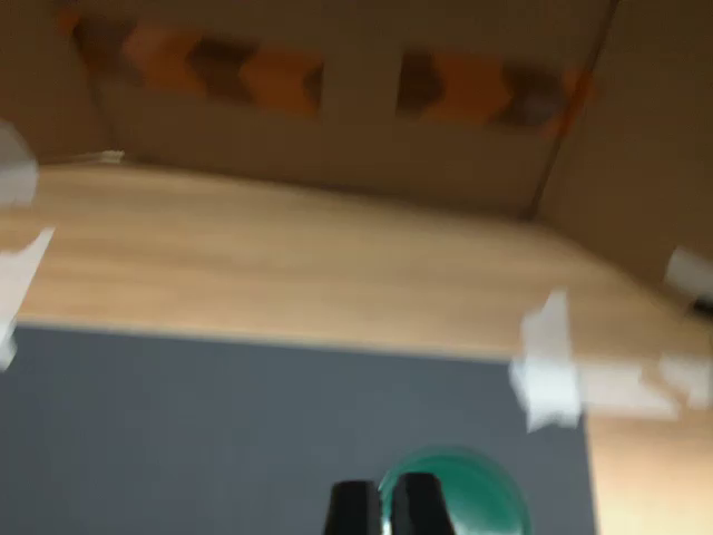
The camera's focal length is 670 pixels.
In camera coordinates, the green lid at pixel x=456, y=490 has a depth of 387 mm.
Of the spot at x=667, y=517 and the spot at x=489, y=173, the lower depth value goes to the spot at x=667, y=517.
From where the picture was taken, the spot at x=124, y=225 is about 497 mm away.
